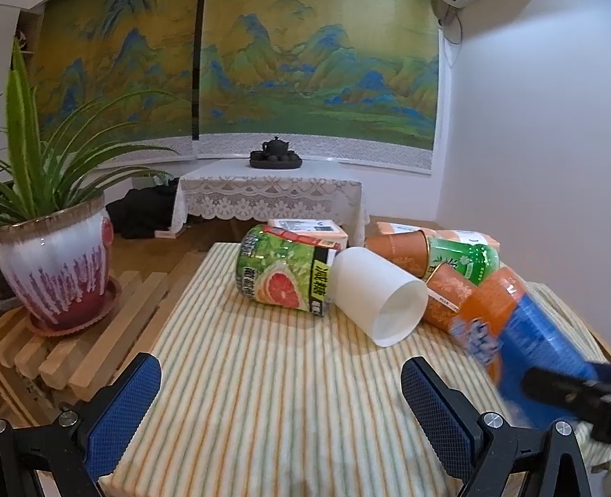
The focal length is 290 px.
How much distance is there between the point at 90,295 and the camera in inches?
10.47

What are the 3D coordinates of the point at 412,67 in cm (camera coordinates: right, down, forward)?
(67.9, -112.8, 148.4)

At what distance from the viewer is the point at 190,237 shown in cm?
132.6

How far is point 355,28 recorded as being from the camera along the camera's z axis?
138.7cm

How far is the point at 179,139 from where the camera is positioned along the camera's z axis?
160.8cm

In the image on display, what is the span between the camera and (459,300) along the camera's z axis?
0.882 ft

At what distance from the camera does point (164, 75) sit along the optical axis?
1.433 meters

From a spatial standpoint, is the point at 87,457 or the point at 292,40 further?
the point at 292,40

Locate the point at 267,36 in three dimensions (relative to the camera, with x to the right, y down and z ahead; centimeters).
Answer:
(-19.4, -126.2, 139.9)

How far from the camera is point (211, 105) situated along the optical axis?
155.9 cm

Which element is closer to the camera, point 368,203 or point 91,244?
point 91,244

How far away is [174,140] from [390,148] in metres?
1.336

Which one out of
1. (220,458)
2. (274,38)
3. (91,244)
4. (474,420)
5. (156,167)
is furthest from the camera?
(156,167)

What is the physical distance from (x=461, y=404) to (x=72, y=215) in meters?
0.330

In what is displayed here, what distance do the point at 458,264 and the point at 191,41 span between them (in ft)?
6.063

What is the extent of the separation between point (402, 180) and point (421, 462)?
1.808 m

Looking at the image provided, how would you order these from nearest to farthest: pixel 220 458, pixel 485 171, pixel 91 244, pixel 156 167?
pixel 220 458, pixel 91 244, pixel 485 171, pixel 156 167

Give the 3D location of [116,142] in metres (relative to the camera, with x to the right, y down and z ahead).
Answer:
(-1.231, -0.737, 1.566)

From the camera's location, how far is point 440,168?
5.715 feet

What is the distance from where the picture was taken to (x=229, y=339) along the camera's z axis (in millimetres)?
267

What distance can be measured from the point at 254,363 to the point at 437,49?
2036mm

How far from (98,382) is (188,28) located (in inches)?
75.87

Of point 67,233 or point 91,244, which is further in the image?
point 91,244
